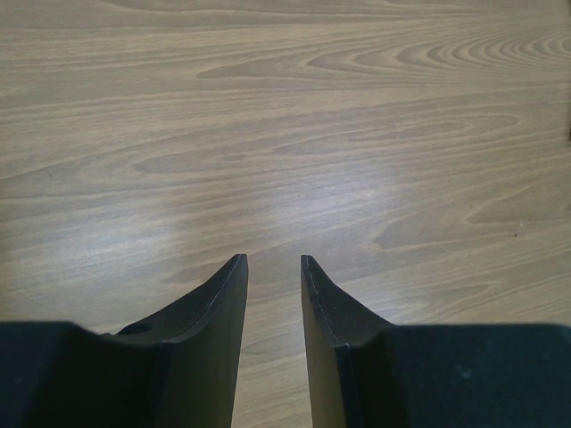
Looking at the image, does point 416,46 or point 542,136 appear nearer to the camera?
point 416,46

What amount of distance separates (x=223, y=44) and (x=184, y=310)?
271mm

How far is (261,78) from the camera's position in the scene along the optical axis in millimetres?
303

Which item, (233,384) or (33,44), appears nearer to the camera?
(233,384)

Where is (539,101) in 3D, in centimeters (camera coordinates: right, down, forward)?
(27.8, -12.9, 38.2)

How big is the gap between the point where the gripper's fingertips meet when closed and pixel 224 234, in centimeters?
15.2

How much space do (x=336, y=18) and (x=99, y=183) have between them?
25.4 centimetres

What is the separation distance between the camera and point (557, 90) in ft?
1.273

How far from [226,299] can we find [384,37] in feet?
1.074

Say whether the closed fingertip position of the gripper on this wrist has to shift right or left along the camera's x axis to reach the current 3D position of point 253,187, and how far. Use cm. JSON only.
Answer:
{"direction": "left", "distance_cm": 2.3}

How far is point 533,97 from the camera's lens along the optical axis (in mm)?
379

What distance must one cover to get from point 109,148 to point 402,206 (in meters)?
0.262

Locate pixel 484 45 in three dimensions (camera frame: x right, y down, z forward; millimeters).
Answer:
(206, -181, 363)

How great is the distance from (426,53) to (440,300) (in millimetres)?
246

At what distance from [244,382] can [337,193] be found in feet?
0.606

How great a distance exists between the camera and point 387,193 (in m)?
0.333

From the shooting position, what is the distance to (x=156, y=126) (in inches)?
11.06

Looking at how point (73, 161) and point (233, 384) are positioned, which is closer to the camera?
point (233, 384)

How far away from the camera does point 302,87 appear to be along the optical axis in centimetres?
31.2

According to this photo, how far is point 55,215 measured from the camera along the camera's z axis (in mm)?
262

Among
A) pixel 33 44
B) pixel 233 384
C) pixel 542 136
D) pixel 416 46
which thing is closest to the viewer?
pixel 233 384

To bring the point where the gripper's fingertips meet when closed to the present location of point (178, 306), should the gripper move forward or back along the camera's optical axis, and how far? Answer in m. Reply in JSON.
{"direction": "back", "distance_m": 0.059}

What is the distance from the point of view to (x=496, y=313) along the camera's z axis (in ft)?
1.195

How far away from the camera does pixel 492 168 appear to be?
36.4cm

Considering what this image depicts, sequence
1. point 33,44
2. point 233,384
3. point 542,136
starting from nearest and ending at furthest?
point 233,384 < point 33,44 < point 542,136

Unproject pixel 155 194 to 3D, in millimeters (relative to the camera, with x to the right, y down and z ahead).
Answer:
(-106, -19, 280)

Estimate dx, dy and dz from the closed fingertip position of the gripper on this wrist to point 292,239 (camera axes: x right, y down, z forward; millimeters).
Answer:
(10, 0, 159)
